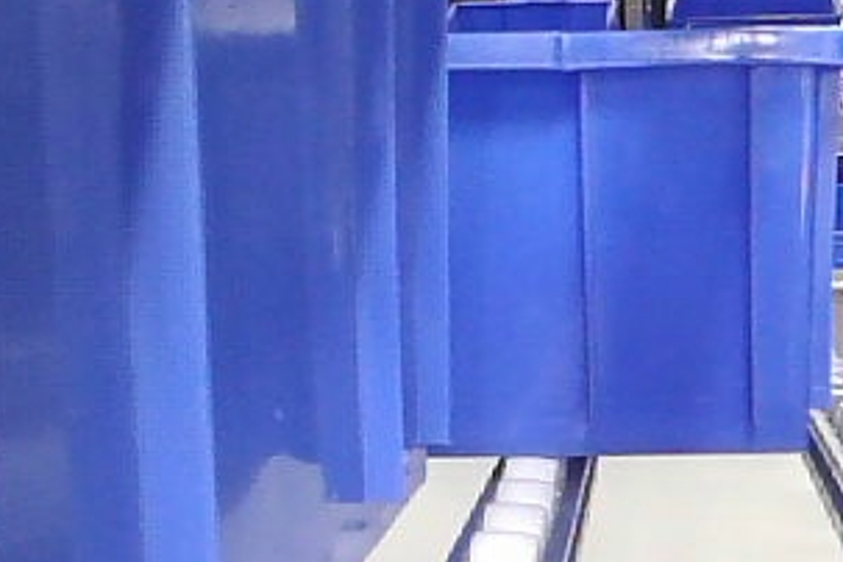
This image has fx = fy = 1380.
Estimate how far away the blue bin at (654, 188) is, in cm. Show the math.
Actual size ~ 17.0 cm
Edge pixels: (653, 36), (656, 450)
Size in pixels = sqrt((656 - 653)**2 + (450 - 36)**2) = 414 px
Depth = focal length * actual size / size in pixels = 1380 * 17.0 / 414 = 56.7 cm
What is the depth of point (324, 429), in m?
0.353
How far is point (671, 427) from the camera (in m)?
0.570
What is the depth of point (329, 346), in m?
0.349
